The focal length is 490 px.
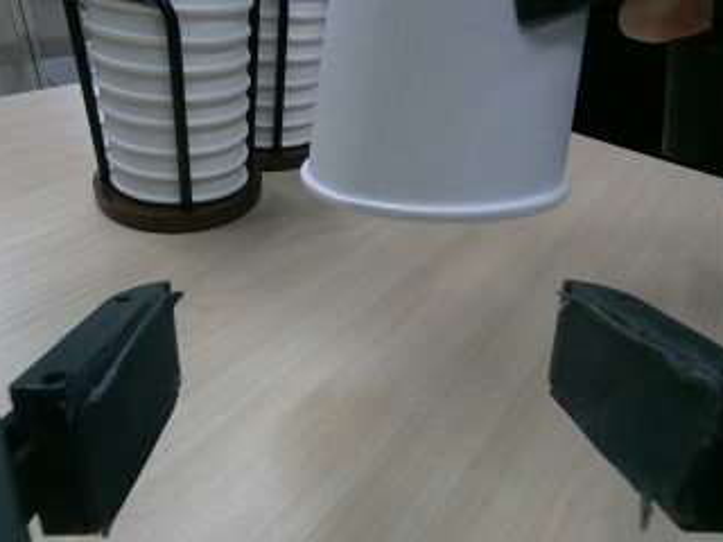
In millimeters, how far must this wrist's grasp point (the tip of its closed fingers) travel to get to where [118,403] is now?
59

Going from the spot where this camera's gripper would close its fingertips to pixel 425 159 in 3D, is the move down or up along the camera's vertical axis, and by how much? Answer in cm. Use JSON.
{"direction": "up", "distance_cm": 4.3}

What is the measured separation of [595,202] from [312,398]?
0.956 ft

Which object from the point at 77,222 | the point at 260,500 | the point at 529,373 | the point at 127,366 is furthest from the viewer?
the point at 77,222

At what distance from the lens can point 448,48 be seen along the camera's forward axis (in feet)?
0.476

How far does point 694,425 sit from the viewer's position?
0.224ft

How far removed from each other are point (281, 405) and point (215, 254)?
110 mm

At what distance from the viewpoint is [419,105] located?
15.3 centimetres

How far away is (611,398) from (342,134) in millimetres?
117

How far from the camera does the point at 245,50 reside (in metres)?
0.268

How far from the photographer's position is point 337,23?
0.519ft

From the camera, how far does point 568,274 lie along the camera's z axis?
0.304 metres

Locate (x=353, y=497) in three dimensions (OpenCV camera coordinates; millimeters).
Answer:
(-3, 79, 171)

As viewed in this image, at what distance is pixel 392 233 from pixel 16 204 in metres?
0.232

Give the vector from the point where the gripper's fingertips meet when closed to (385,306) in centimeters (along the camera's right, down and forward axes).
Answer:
(1.0, 1.1, 14.2)

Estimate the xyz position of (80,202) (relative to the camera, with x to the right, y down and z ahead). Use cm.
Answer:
(-17.6, -4.3, 29.5)

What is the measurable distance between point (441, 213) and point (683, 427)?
10.3 cm

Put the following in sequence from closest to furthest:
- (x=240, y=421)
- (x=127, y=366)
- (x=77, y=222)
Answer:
(x=127, y=366) < (x=240, y=421) < (x=77, y=222)

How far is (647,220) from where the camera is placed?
37.4 cm

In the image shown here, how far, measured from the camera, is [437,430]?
20.0 centimetres

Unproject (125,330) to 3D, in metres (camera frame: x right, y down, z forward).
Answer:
(-0.038, 0.010, 0.076)

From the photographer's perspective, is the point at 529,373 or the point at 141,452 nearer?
the point at 141,452

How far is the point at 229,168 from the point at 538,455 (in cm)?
22.0

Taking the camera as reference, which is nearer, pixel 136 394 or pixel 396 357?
pixel 136 394

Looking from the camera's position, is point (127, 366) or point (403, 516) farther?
point (403, 516)

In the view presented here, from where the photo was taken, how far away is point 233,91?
10.51 inches

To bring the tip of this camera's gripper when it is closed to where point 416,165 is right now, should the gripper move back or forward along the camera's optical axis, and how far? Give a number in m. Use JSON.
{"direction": "forward", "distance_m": 0.045}
